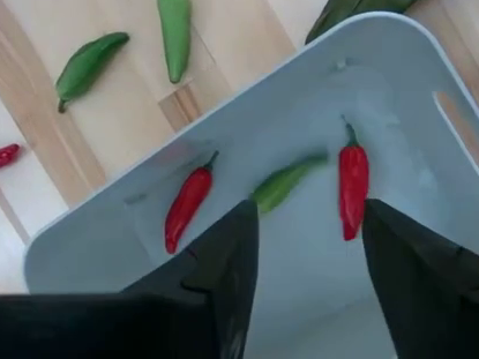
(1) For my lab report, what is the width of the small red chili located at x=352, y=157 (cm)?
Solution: 1.5 cm
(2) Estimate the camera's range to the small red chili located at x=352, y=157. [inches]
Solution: 8.0 in
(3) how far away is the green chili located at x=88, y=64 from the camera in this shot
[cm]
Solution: 21.5 cm
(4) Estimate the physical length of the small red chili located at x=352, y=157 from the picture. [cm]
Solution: 6.1 cm
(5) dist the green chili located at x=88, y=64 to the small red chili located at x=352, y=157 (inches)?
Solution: 6.3 in
